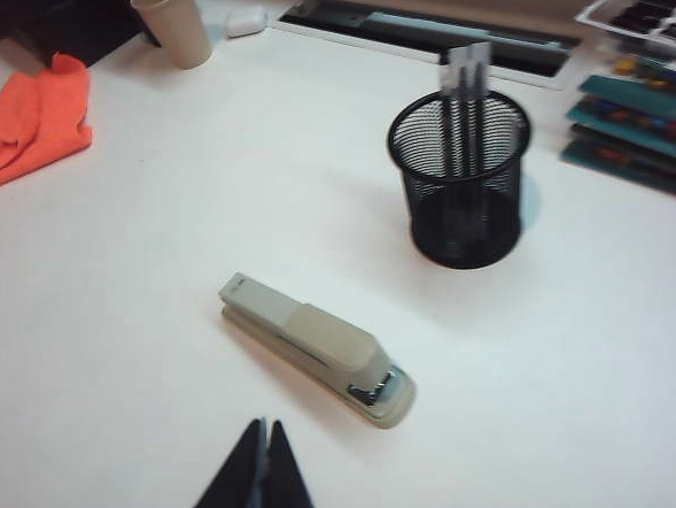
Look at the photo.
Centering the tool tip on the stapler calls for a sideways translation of 0.6 cm to the right.
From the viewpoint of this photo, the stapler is 31.8 cm away.
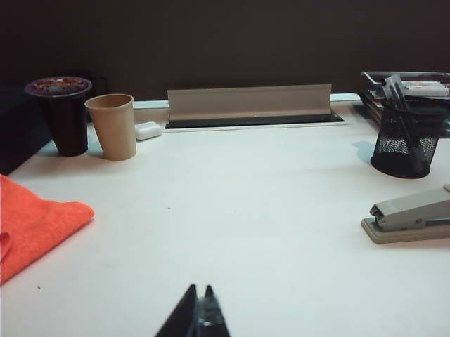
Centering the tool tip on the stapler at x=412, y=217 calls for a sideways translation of 20.3 cm to the right.
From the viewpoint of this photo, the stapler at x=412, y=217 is 34.7 cm away.
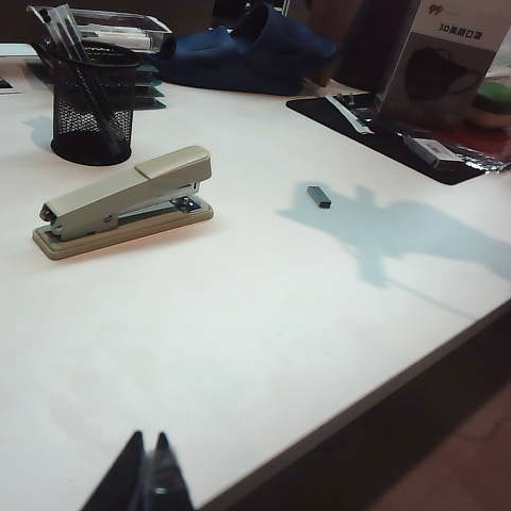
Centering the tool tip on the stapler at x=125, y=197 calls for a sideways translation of 4.8 cm to the left.
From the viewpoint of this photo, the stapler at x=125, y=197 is 37.5 cm away.
